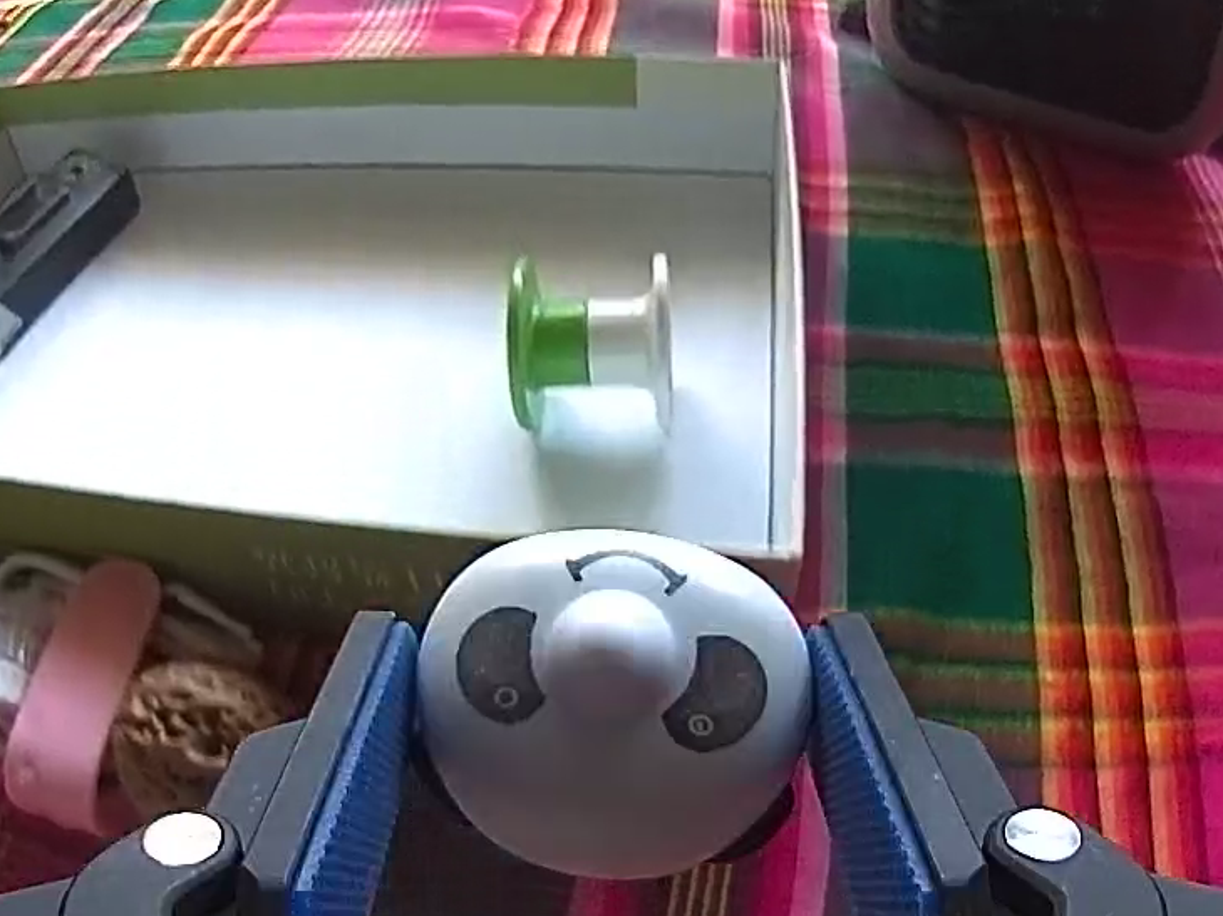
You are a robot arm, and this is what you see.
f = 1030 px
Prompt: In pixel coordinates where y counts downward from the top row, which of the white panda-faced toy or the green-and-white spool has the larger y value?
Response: The white panda-faced toy

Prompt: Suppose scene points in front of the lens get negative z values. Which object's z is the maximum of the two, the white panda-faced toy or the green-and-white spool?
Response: The white panda-faced toy

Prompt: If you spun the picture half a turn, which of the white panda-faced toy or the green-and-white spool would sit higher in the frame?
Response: The white panda-faced toy

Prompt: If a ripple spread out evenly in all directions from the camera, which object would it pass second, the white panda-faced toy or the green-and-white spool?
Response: The green-and-white spool

